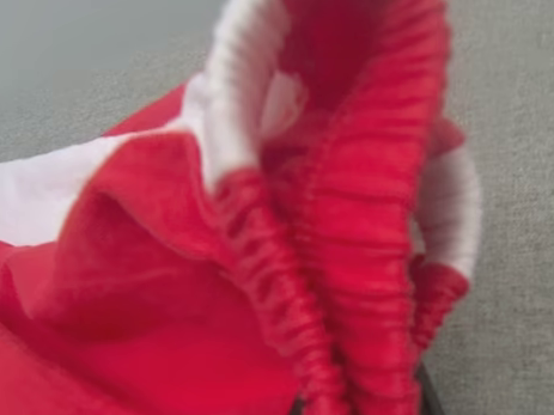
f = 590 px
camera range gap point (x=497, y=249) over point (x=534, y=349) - 2.2 centimetres
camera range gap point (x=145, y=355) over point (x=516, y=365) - 3.1 centimetres
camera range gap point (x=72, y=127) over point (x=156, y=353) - 17.9 centimetres
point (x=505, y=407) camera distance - 11.6 centimetres
